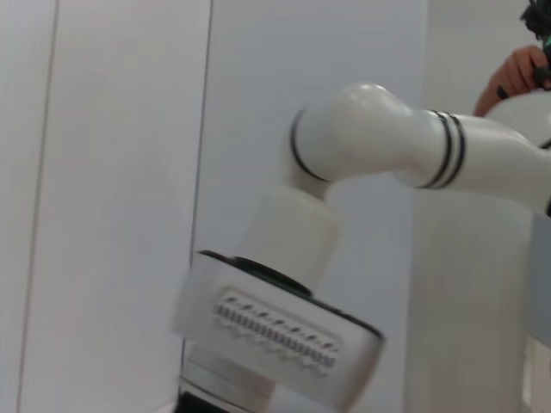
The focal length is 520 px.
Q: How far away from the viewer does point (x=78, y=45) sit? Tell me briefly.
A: Estimated at 60.6 centimetres.
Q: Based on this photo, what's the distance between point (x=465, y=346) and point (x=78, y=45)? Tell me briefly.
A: Roughly 125.9 centimetres.
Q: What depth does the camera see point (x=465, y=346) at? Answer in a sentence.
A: That's 144.4 centimetres.
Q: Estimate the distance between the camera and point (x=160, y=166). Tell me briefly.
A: Depth: 79.4 centimetres.
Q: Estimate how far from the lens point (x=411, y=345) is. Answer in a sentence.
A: It's roughly 145.9 centimetres from the lens.
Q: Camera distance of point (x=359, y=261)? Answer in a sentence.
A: I'd estimate 84.2 centimetres.
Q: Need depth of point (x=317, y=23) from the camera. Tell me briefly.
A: About 86.5 centimetres.
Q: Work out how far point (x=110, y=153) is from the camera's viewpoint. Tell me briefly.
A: Somewhere near 67.8 centimetres.
